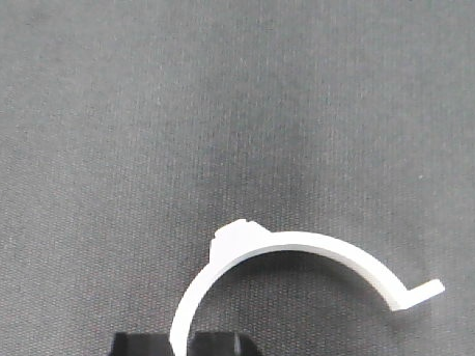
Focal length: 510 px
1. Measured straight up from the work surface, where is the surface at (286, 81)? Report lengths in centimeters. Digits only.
0.0
